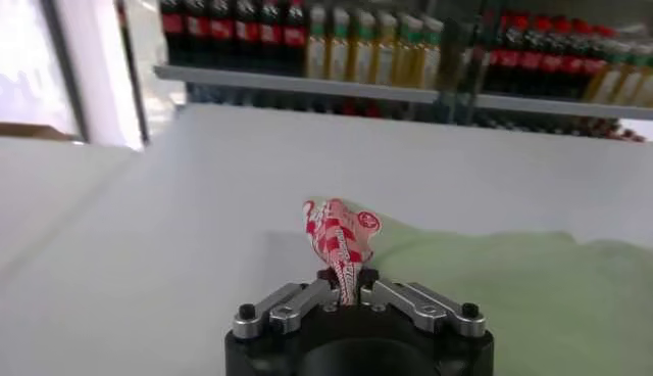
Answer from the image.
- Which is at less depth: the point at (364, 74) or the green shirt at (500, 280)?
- the green shirt at (500, 280)
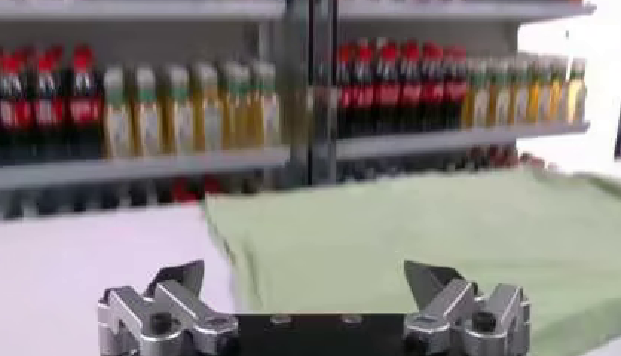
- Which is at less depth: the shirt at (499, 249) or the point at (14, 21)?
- the shirt at (499, 249)
